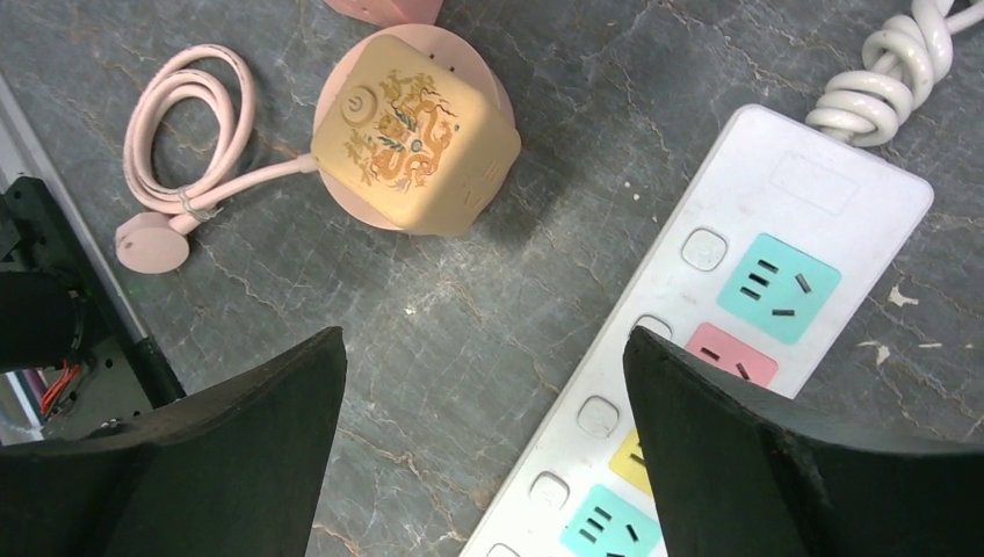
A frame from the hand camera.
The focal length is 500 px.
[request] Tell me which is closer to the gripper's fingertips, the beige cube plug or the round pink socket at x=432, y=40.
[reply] The beige cube plug
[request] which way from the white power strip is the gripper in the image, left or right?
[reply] Left
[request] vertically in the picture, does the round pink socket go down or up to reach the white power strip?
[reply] Down
